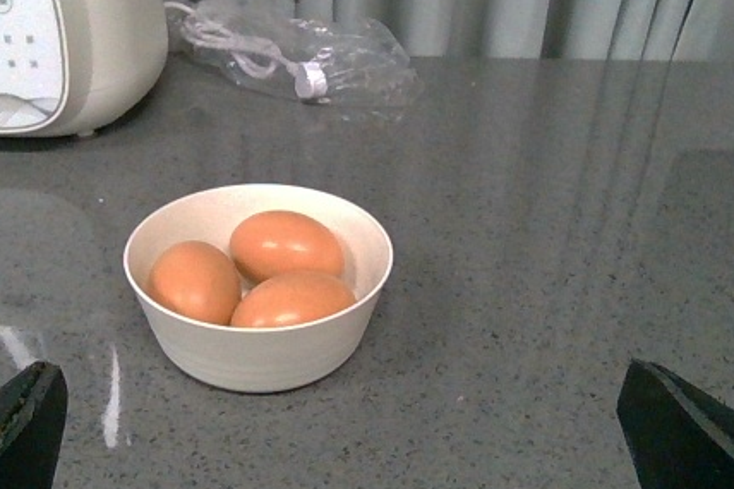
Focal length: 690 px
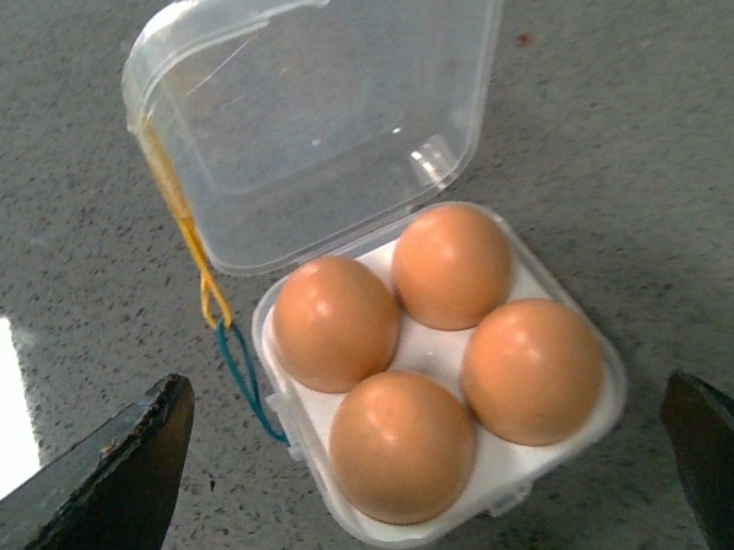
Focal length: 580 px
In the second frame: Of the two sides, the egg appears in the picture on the right.
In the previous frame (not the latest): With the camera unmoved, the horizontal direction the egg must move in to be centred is right.
